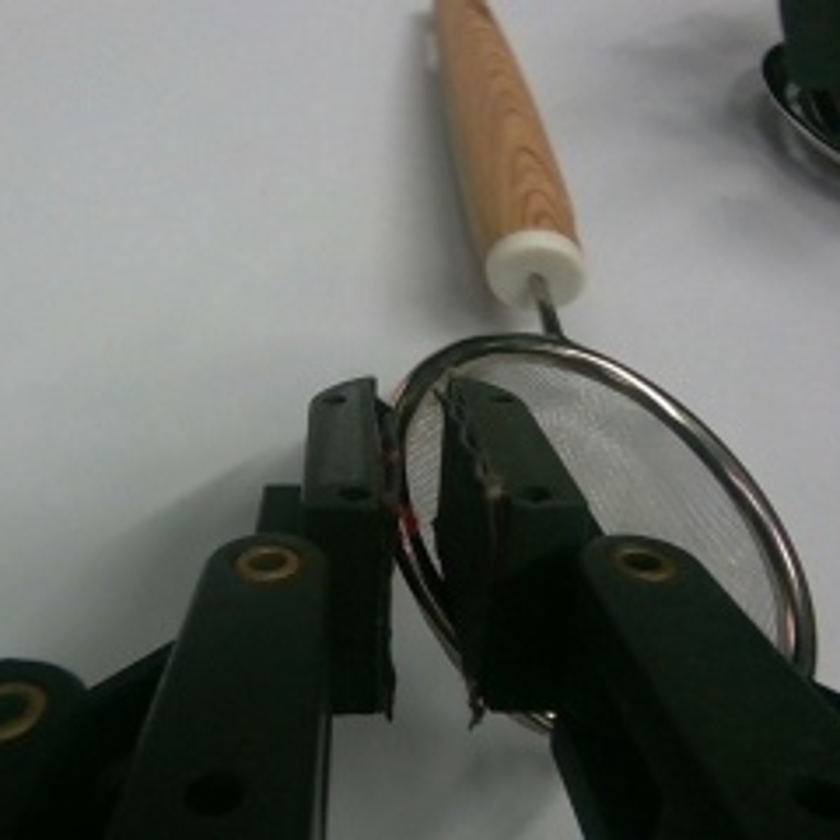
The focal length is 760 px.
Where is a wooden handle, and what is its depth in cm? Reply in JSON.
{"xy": [512, 183], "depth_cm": 14.6}
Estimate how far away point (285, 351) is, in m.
0.150
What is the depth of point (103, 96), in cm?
18.1
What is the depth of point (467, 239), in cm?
17.7
